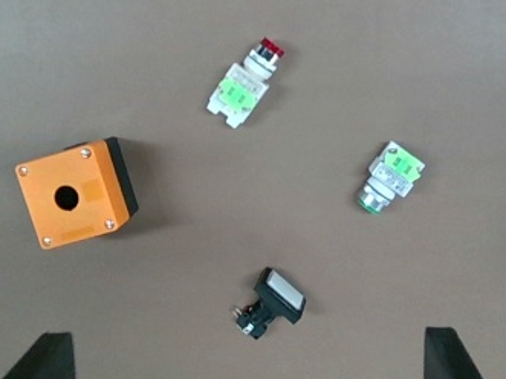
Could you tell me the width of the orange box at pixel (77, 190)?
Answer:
8.8 cm
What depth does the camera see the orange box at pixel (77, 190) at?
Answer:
49.1 cm
